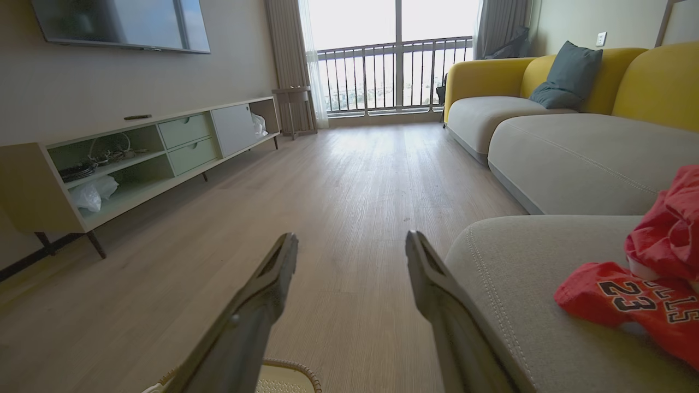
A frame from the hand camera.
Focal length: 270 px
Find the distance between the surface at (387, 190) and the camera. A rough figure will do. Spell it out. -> one hundred fifty-one centimetres
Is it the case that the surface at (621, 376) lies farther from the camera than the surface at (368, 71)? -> nope
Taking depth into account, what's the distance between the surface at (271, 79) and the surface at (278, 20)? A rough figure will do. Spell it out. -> sixty-seven centimetres
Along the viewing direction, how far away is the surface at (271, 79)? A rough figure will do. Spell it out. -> three hundred twenty centimetres
